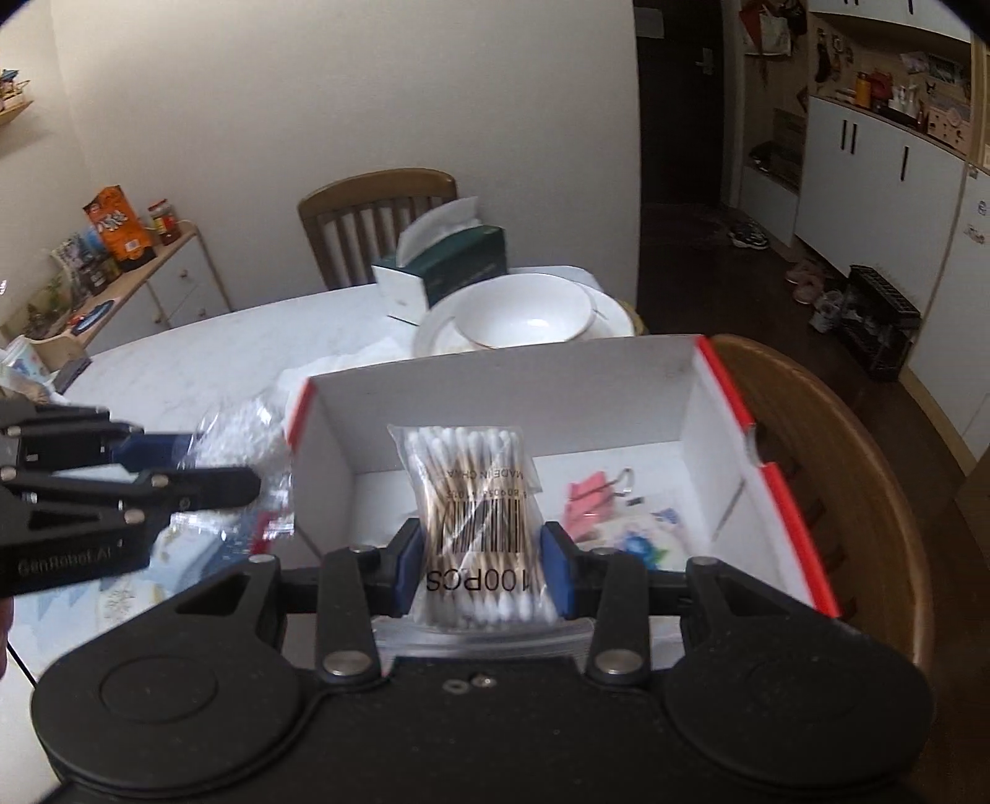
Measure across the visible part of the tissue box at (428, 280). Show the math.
Real size ≈ 16.0 cm
Edge pixels: (382, 296), (505, 255)
Size in the image = √((505 - 382)² + (296 - 255)²) = 130 px
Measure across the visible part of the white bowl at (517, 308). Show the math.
Real size ≈ 11.5 cm
Edge pixels: (455, 316), (591, 302)
Size in the image = √((591 - 455)² + (316 - 302)²) = 137 px
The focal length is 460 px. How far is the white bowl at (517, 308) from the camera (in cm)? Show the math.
Distance from the camera = focal length × real size / size in the image = 460 × 11.5 / 137 = 38.6 cm
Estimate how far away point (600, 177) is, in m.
1.098
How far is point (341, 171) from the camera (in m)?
1.053
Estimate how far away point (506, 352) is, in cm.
30.1
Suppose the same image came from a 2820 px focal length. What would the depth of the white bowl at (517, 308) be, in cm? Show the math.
Distance from the camera = focal length × real size / size in the image = 2820 × 11.5 / 137 = 236.7 cm
